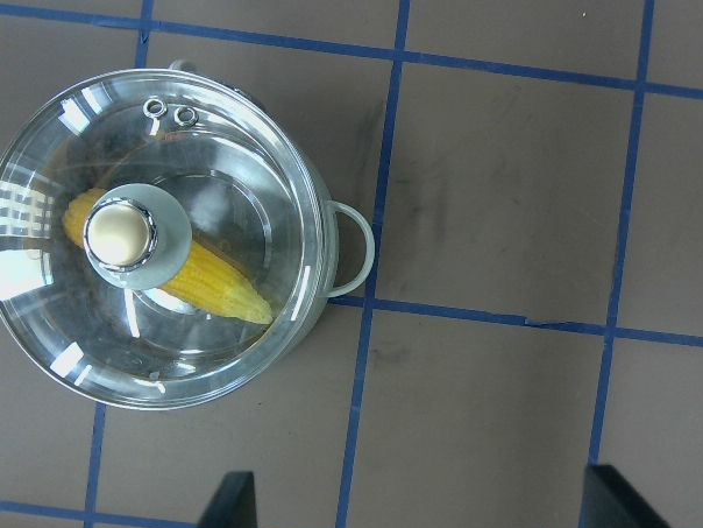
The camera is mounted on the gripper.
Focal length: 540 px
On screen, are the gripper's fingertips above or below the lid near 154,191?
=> below
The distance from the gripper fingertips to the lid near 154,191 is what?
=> 268 millimeters
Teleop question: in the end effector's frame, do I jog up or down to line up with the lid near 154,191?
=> up
